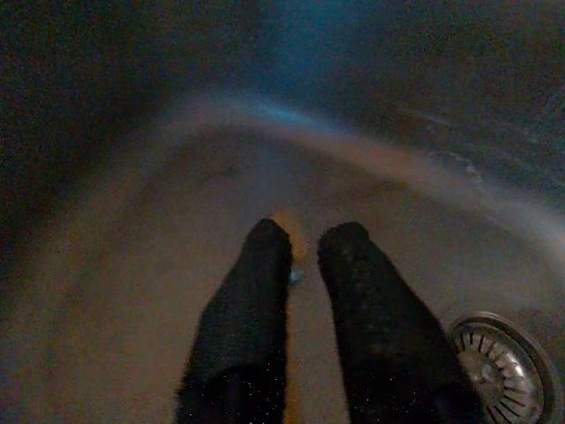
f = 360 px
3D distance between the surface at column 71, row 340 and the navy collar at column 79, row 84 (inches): Not in frame
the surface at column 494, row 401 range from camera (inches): 9.7
